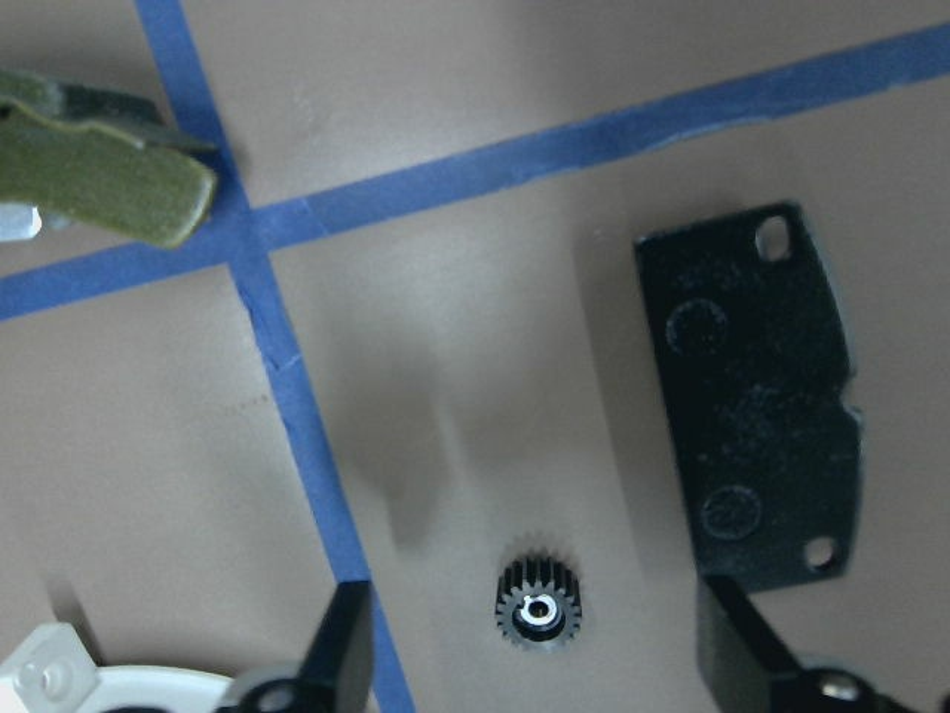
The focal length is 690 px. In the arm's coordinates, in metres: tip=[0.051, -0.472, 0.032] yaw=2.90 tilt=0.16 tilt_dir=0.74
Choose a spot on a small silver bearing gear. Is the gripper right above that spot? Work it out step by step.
Small silver bearing gear: pixel (539, 593)
Where the gripper would land: (534, 534)
Error right in the image ≈ 0.002 m
Error up in the image ≈ -0.011 m
Image right, in the arm's axes = (cos(yaw), sin(yaw)) = (cos(2.90), sin(2.90)) = (-0.971, 0.239)
Image up, in the arm's axes = (-sin(yaw), cos(yaw)) = (-0.239, -0.971)
Move = error right · image right + error up · image up = 0.002 · (-0.971, 0.239) + (-0.011) · (-0.239, -0.971) = (0.001, 0.011) m
New position = tip + move = (0.051, -0.472) + (0.001, 0.011) = (0.052, -0.461) m
Length of the move = √(0.001² + 0.011²) = 0.011 m
Lined up (within 0.02 m)? 0.011 < 0.02, so yes
